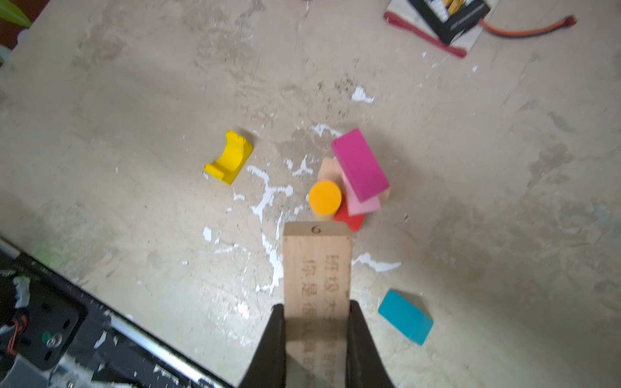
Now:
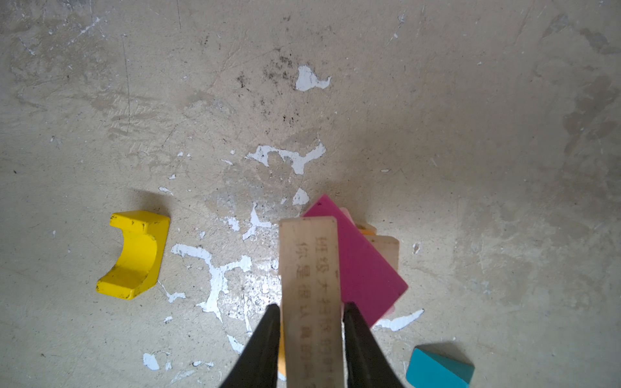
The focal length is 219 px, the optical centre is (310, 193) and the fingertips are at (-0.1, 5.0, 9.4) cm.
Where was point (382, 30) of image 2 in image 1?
[413, 80]
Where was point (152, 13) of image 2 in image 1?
[282, 39]
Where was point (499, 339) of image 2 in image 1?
[457, 307]
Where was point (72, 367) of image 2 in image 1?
[159, 220]
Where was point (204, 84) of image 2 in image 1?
[298, 81]
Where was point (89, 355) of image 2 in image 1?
[172, 216]
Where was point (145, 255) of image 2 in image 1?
[233, 161]
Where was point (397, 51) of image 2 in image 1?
[420, 94]
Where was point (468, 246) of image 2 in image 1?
[444, 228]
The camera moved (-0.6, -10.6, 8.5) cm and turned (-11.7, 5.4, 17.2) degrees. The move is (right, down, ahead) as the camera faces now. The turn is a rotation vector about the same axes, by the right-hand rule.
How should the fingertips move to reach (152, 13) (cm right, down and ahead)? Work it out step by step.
In image 1: (282, 39)
Lens distortion: small, but non-square pixels can throw off triangulation
Depth ≈ 19.2 cm
Right of the camera ≈ -13.9 cm
Down from the camera ≈ -14.8 cm
From the fingertips = (right, down, depth) − fingertips = (-13.9, -14.8, 19.2) − (-0.1, 5.0, 9.4) = (-13.8, -19.8, 9.8) cm
Between the fingers? no
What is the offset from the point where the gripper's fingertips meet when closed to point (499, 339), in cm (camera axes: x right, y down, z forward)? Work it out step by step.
In image 1: (457, 307)
Lens distortion: small
With the camera's turn undone = (457, 307) rotated by (11.7, -5.4, -17.2) degrees = (439, 212)
Parallax in y = 212 − 339 = -127 px
Pixels from centre = 212 − 193 = 19 px
Depth = (focal length × move down − pixels from centre × move ahead) / parallax = (219 × (-10.6) − 19 × 8.5) / (-127) = (-2321.4 − 161.5) / (-127) = -2482.9 / (-127) = 19.6 cm
Right of the camera ≈ 17.0 cm
Down from the camera ≈ 12.4 cm
From the fingertips = (right, down, depth) − fingertips = (17.0, 12.4, 19.6) − (-0.1, 5.0, 9.4) = (17.1, 7.4, 10.2) cm
Between the fingers? no
